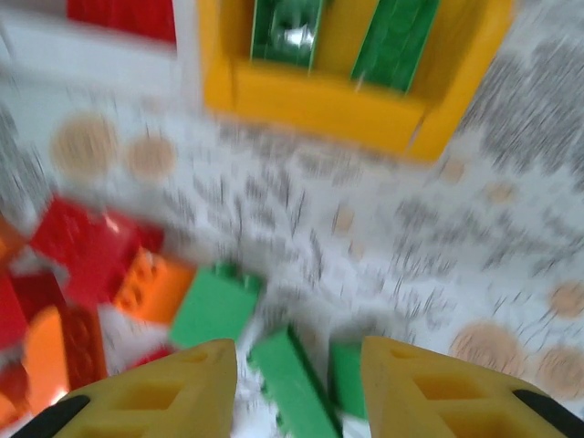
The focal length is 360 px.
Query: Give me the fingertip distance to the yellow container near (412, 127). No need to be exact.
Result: 12 centimetres
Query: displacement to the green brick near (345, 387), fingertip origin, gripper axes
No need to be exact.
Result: Right 2 centimetres, down 7 centimetres and forward 5 centimetres
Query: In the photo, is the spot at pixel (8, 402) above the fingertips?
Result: No
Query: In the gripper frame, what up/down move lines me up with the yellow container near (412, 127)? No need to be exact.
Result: Up 4 centimetres
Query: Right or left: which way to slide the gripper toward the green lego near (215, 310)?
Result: Left
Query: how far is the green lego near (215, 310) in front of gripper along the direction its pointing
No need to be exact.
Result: 7 centimetres
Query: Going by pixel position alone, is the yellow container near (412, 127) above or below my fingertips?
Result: Above
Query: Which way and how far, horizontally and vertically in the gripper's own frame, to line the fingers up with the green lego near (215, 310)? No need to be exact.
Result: Left 4 centimetres and down 4 centimetres
